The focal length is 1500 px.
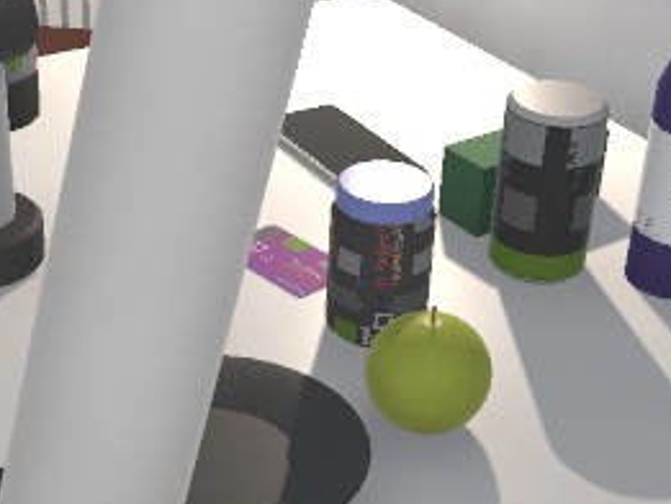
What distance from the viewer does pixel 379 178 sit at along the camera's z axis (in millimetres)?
904

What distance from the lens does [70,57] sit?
4.286 ft

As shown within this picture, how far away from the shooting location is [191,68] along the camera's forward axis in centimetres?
38.8

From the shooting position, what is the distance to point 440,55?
4.425ft

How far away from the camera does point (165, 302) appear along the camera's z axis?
1.351 ft

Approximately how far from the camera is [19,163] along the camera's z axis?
1.127 metres

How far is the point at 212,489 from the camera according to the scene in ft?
2.604

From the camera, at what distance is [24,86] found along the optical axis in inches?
45.95

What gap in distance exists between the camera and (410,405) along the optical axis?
2.688 ft
